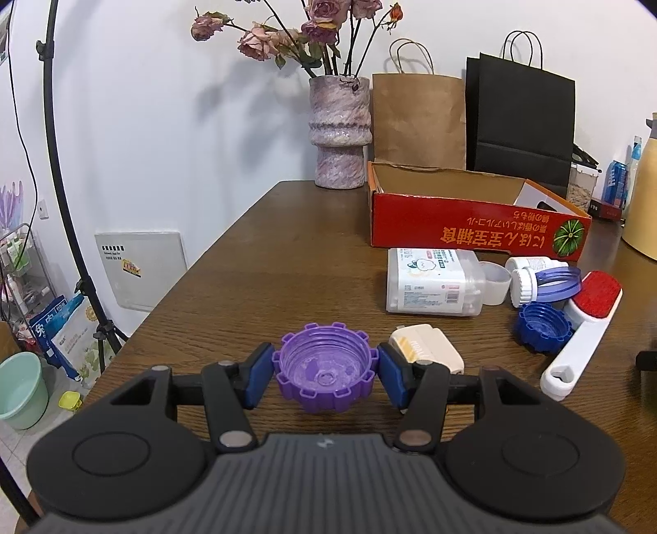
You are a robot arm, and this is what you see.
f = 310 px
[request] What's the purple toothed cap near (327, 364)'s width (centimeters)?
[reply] 4.5 cm
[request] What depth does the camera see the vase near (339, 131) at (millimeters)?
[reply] 548 mm
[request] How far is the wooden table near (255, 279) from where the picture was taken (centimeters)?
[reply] 31.5 cm
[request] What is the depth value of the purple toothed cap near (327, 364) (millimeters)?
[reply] 146 mm
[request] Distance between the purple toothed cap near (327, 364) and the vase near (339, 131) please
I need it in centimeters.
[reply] 51.4 cm
